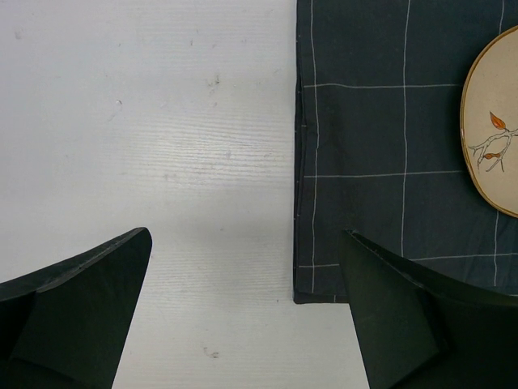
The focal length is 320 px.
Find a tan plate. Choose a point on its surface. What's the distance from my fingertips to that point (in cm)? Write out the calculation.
Where the fingertips would meet: at (244, 235), depth ≈ 14.9 cm
Tan plate: at (490, 93), depth ≈ 31.1 cm
Forward = object depth - fingertip depth = 31.1 - 14.9 = 16.2 cm
Right of the fingertips ≈ 23.9 cm
Down from the fingertips ≈ -12.3 cm
Straight-line distance = sqrt(forward^2 + right^2 + down^2) = sqrt(16.2^2 + 23.9^2 + (-12.3)^2) = 31.4 cm
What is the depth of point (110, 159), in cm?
30.6
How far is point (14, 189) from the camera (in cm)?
30.3
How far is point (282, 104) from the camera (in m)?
0.311
